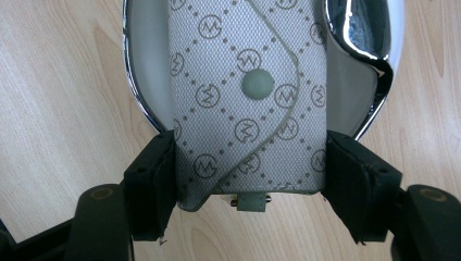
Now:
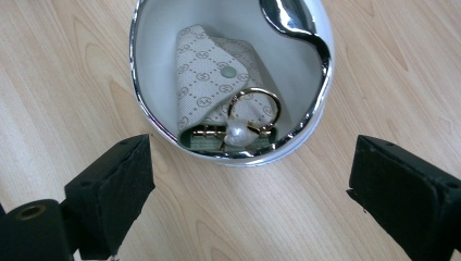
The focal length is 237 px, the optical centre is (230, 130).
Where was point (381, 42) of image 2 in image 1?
[426, 37]
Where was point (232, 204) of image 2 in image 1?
hidden
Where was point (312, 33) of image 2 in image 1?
[382, 57]
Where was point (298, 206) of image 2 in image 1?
[286, 200]
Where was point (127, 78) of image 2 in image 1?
[118, 28]
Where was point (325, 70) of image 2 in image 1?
[377, 103]
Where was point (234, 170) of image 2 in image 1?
hidden
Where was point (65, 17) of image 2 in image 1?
out of view
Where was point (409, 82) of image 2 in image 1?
[438, 90]
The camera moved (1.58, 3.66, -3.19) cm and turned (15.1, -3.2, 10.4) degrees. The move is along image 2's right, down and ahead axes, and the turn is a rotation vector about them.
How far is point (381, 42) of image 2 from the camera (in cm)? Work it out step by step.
In image 1: (426, 37)
Lens distortion: small
Corrected for the turn = (426, 37) rotated by (-15.1, 3.2, -10.4) degrees = (417, 68)
Parallax in x = 417 - 381 = 36 px
Pixels from centre = 417 - 230 = 187 px
Depth = (focal length * move right - pixels from centre * move ahead) / parallax = (237 * 1.58 - 187 * (-3.19)) / 36 = (374.46 - (-596.53)) / 36 = 970.99 / 36 = 27.0 cm
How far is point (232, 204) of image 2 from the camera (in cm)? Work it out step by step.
In image 1: hidden, so can't triangulate
Depth ~ 22.3 cm
